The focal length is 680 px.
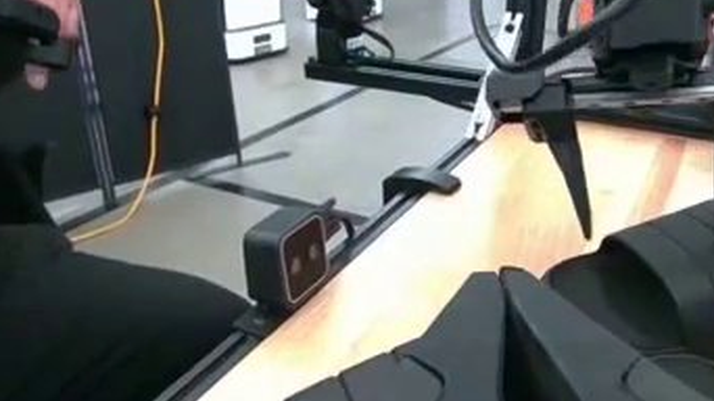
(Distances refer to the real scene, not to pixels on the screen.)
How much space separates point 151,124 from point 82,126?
210mm

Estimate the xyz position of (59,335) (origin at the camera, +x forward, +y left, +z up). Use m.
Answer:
(0.524, 0.216, -0.099)

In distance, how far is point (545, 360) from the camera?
7.5cm

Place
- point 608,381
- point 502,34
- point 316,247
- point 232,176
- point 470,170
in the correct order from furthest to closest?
point 232,176 → point 502,34 → point 470,170 → point 316,247 → point 608,381

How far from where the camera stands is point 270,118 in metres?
2.771

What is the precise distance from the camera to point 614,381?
0.066m

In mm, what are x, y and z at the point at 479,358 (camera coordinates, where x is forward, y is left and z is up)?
(73, -13, -17)

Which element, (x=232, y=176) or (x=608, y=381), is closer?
(x=608, y=381)

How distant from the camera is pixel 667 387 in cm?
6.4

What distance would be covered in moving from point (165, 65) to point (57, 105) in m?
0.344

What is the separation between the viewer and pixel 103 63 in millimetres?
1954

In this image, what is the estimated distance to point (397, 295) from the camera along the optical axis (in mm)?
410

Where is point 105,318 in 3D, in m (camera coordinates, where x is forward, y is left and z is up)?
(0.543, 0.190, -0.090)

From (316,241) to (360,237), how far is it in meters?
0.074

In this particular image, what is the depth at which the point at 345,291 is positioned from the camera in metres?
0.414

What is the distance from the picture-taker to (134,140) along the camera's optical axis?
2.101 m

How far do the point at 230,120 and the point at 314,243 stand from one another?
201.7 centimetres

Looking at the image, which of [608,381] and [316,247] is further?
[316,247]

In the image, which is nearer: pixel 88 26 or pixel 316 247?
pixel 316 247

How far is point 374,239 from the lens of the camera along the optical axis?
471mm

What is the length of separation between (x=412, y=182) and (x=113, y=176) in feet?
5.663

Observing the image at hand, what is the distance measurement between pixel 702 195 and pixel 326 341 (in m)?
0.335

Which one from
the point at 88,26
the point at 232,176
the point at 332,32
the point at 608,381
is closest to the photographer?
the point at 608,381
